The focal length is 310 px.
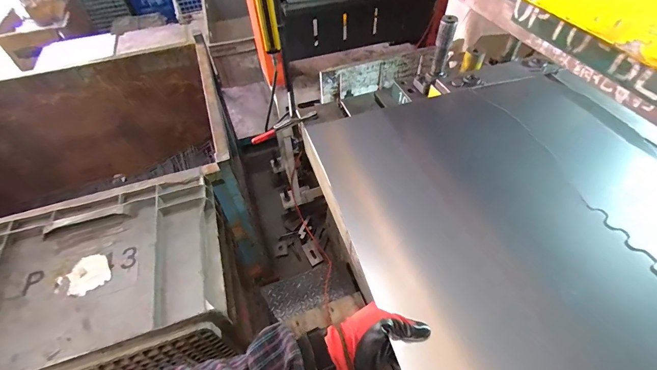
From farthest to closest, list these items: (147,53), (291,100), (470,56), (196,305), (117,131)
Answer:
(117,131) → (147,53) → (291,100) → (470,56) → (196,305)

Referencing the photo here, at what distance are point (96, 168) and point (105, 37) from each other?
2.786ft

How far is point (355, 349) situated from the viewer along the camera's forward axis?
38.3 centimetres

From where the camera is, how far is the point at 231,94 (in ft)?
8.264

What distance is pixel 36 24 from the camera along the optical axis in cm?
178.3

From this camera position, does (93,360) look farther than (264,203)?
No

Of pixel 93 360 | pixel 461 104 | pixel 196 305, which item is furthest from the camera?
pixel 461 104

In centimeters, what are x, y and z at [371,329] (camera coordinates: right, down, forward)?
(5.4, 18.0, 39.0)

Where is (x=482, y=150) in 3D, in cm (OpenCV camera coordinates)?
(35.0, -7.8, 71.3)

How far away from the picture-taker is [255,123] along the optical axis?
8.843ft

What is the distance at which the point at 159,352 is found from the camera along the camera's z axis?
1.363ft

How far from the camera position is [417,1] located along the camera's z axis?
48.28 inches

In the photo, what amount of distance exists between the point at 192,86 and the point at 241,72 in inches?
11.69

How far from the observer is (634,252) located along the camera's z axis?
1.503 ft

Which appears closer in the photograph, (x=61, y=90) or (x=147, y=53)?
(x=61, y=90)

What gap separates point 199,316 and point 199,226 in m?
0.159

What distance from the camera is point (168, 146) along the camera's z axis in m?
1.979

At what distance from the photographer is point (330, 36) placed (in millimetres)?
1352

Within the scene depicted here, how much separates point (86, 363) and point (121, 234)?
186 millimetres

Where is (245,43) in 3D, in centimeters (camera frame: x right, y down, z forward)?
(-42.0, -71.5, 157.9)

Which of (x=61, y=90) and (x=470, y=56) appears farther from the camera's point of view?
(x=61, y=90)

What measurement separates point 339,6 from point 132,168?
1.489 m

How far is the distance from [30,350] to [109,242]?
0.157 m
